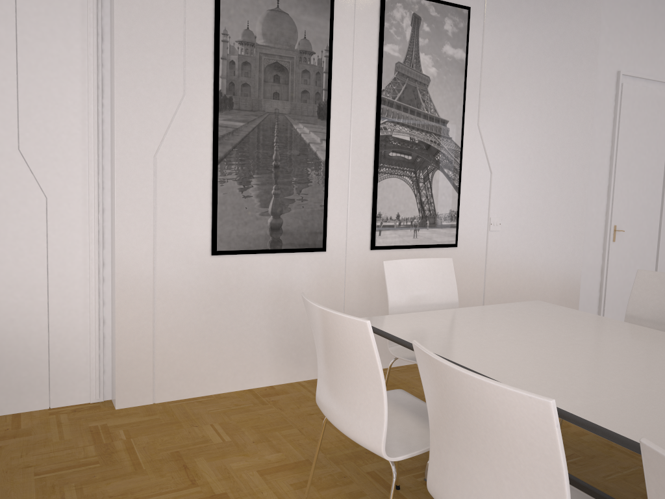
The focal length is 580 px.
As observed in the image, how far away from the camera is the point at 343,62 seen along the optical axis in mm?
3792

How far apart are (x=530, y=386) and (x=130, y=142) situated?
244 cm

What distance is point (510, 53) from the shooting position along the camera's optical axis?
4.48 meters

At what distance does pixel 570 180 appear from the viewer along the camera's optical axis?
496 centimetres

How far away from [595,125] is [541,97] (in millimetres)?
934

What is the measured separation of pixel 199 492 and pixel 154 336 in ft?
3.76

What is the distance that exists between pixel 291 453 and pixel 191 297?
1136mm

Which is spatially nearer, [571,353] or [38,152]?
[571,353]

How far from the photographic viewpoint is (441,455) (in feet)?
5.19

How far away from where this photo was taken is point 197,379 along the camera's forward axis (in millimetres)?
3531

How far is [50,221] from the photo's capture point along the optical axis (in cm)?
320

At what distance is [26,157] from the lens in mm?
3112

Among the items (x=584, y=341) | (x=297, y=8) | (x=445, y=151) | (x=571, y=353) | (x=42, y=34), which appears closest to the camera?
(x=571, y=353)

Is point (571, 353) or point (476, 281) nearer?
point (571, 353)

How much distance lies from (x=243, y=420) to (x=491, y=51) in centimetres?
321

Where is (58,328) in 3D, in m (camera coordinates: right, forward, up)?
(-1.56, 3.28, -0.52)

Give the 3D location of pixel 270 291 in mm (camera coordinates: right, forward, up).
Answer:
(-399, 3708, -347)

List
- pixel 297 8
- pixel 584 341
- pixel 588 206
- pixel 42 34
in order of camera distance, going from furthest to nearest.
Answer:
pixel 588 206 → pixel 297 8 → pixel 42 34 → pixel 584 341

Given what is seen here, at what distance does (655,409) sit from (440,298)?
159cm

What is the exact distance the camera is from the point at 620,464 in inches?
112

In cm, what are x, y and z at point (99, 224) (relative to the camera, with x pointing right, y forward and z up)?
(-134, 331, 7)

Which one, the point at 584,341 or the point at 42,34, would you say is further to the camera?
the point at 42,34

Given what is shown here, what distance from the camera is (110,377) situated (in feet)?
11.3
